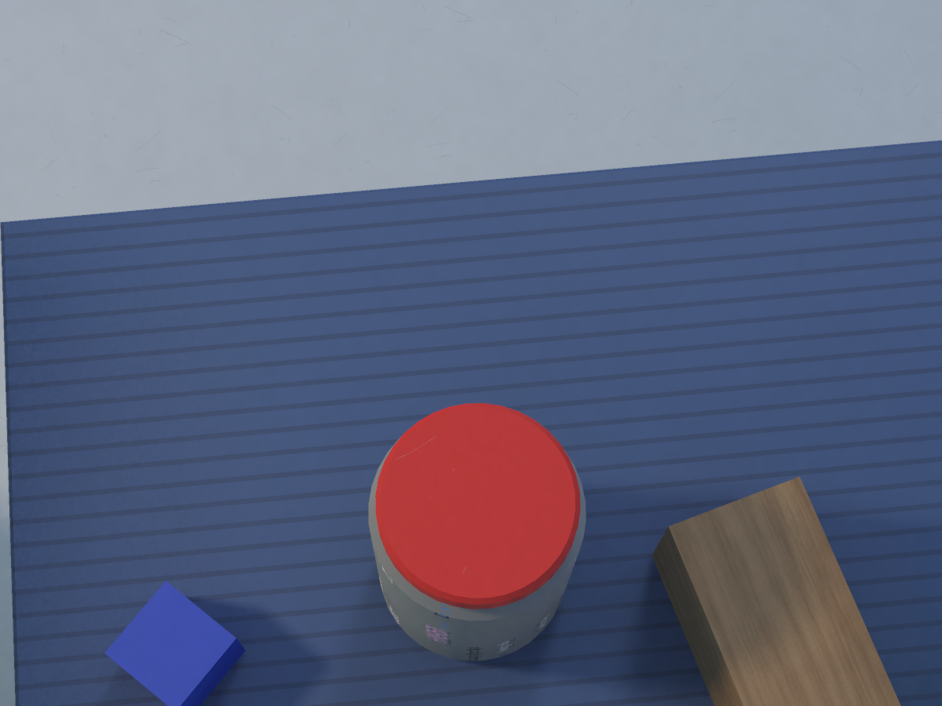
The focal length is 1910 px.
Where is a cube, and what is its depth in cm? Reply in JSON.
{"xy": [176, 649], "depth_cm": 79.7}
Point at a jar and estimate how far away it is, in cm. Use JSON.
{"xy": [476, 529], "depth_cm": 70.5}
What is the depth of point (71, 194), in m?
1.572
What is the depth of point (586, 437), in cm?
86.5
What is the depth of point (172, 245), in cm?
88.8
